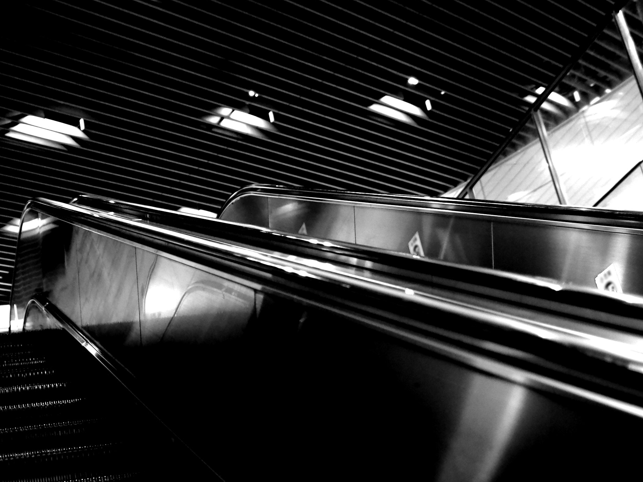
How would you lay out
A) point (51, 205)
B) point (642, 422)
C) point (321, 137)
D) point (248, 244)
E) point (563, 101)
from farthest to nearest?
point (321, 137) → point (563, 101) → point (51, 205) → point (248, 244) → point (642, 422)

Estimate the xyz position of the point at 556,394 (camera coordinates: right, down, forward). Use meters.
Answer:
(0.38, 0.25, 1.27)

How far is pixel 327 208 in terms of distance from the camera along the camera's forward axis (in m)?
8.54

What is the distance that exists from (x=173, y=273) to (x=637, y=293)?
295 cm

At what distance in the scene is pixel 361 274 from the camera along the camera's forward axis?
7.66 feet

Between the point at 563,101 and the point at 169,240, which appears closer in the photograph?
the point at 169,240

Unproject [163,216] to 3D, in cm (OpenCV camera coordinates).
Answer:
(-81, -12, 386)

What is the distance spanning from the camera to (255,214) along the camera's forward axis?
32.7 ft

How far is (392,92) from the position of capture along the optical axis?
10.2m

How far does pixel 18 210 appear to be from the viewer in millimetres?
11310

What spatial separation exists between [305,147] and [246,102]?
5.50 ft

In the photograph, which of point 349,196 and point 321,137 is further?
point 321,137

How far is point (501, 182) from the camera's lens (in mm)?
8724

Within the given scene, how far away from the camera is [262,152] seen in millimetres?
11109

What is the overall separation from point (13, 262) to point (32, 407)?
877cm

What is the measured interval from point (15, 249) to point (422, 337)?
1168cm

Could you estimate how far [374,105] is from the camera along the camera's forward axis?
1045 cm

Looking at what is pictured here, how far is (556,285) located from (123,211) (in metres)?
3.37

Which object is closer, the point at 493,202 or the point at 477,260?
the point at 493,202

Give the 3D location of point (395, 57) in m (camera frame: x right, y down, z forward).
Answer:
(0.87, -2.21, 9.46)

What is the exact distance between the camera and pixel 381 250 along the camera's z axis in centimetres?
247

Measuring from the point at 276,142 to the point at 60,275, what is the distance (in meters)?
5.25

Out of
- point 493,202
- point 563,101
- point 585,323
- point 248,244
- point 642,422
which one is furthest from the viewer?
point 563,101
